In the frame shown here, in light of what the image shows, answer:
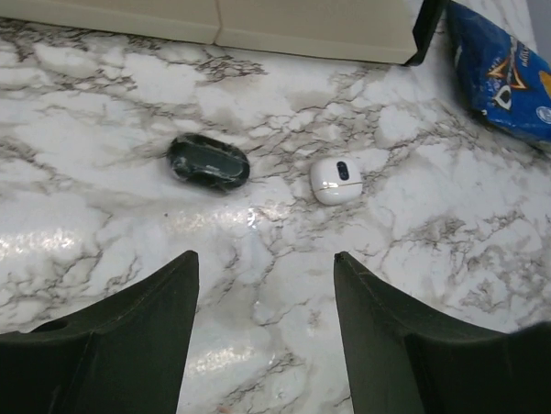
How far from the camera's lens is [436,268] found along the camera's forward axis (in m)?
0.412

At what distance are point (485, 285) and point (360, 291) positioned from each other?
0.433 metres

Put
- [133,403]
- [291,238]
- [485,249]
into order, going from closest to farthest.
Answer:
[133,403] → [291,238] → [485,249]

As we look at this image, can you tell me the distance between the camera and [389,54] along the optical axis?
0.396 metres

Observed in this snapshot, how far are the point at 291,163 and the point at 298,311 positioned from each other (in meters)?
0.136

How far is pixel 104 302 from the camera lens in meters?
0.090

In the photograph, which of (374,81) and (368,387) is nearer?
(368,387)

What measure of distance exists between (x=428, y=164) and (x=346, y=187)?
0.157 metres

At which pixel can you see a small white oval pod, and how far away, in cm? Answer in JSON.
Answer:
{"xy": [336, 179], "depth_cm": 33.8}

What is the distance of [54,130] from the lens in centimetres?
25.4

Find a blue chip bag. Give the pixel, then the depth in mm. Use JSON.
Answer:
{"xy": [508, 71], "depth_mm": 490}

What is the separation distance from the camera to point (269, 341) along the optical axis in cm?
30.2

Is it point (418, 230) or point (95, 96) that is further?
point (418, 230)

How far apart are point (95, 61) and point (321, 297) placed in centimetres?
27.2

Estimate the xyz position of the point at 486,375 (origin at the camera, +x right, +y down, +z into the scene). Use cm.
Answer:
(2.8, 2.2, 4.6)

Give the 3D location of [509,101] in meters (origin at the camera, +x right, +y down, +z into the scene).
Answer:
(0.326, -0.147, 0.492)

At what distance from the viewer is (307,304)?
0.325 m

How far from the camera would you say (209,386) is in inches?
10.75

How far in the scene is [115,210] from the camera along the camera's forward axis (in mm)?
264
